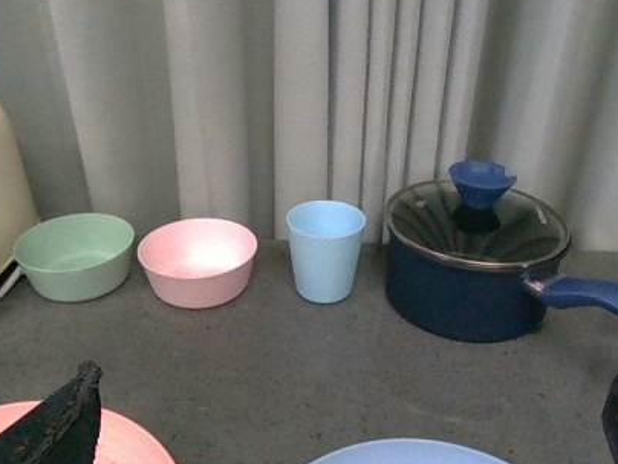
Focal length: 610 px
Prompt: Need the left-right offset of the lidded blue pot located at [473, 271] wrt the fingertips.
Response: Right: 13.9 centimeters

